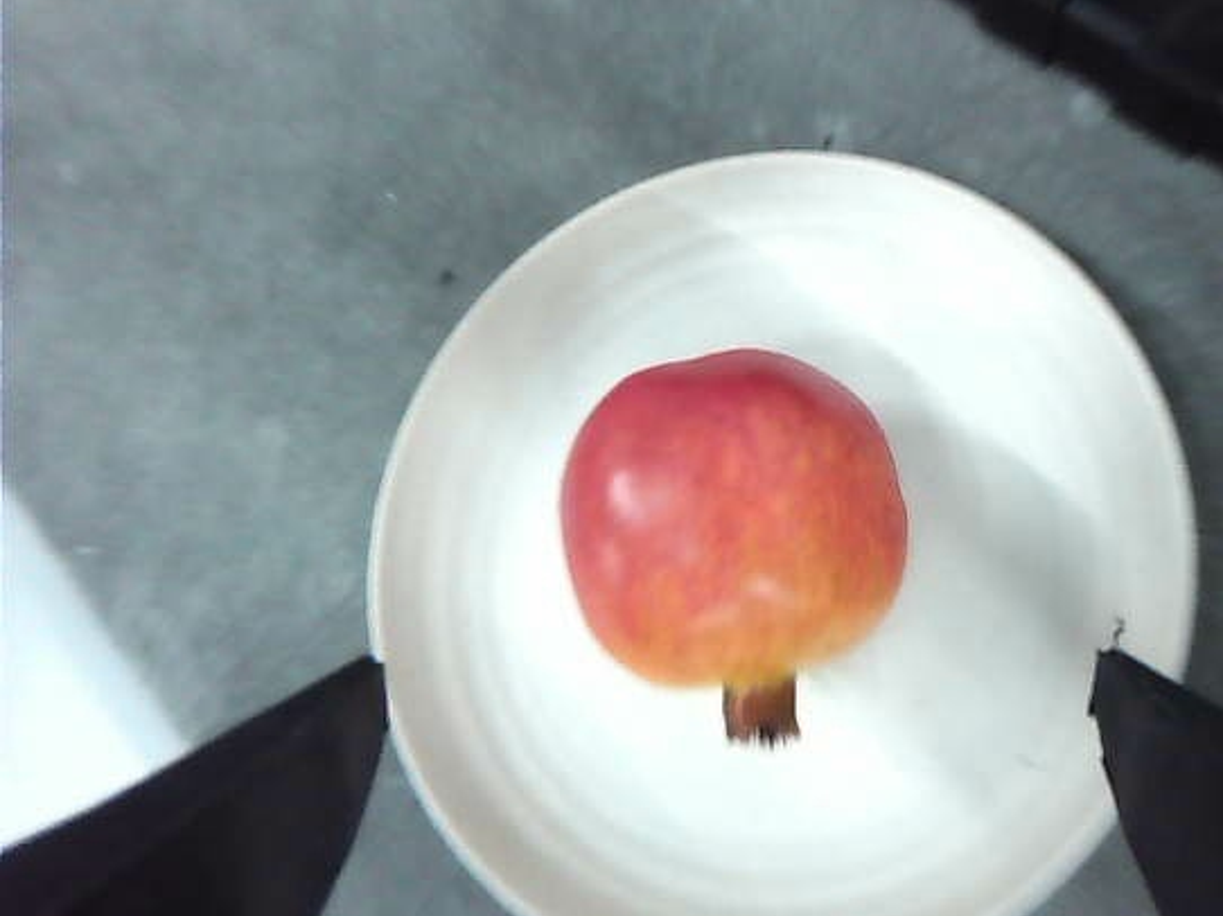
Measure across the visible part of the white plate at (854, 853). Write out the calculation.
Actual size ~ 20.1 cm
Opposite edges: (371, 569), (1192, 569)
Size in pixels = 1192 - 371 = 821 px
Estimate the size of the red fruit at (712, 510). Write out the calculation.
Actual size ~ 7.4 cm
Opposite edges: (584, 422), (875, 622)
Size in pixels = sqrt((875 - 584)**2 + (622 - 422)**2) = 353 px
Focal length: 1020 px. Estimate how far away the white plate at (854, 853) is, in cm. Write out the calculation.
Depth = focal length * actual size / size in pixels = 1020 * 20.1 / 821 = 25.0 cm
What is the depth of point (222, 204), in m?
0.348
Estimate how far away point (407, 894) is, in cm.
27.5
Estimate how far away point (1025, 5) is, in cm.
26.3
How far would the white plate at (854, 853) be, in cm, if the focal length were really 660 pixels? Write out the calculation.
Depth = focal length * actual size / size in pixels = 660 * 20.1 / 821 = 16.2 cm
